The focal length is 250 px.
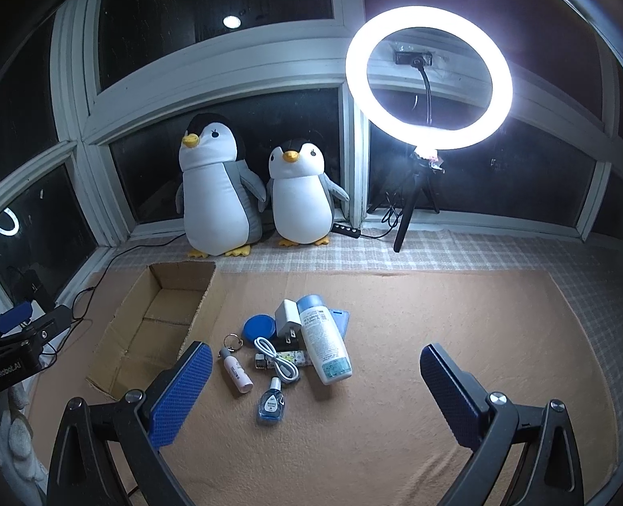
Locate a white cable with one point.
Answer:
(276, 359)

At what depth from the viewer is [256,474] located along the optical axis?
0.19 meters

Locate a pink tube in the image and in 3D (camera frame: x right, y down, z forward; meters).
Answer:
(236, 369), at (-0.097, 0.148, 0.281)

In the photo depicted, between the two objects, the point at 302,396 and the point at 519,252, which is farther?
the point at 519,252

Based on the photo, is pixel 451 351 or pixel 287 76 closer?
pixel 451 351

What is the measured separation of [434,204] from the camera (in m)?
0.55

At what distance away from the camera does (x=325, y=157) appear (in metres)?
0.53

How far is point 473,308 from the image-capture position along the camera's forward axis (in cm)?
34.8

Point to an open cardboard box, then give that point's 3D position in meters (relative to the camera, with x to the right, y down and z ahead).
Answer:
(126,335), at (-0.322, 0.135, 0.321)

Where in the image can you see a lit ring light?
(429,79)

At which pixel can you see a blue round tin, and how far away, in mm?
[258, 327], 343 mm

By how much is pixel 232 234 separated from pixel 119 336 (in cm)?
29.6

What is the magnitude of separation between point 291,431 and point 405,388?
15.1 centimetres

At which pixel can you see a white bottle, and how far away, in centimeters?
[324, 345], 28.7 centimeters

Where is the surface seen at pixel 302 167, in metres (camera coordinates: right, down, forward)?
(-0.017, -0.154, 0.429)

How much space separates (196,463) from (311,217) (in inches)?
17.51

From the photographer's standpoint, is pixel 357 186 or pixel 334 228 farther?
pixel 334 228

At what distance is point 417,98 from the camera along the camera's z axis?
1.252 feet

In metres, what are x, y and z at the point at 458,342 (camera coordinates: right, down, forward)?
(0.220, 0.129, 0.303)

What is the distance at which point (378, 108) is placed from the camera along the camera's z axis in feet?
1.13

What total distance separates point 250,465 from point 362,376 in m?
0.18

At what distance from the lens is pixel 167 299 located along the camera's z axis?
40.7 cm

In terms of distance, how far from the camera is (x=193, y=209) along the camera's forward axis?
458 millimetres
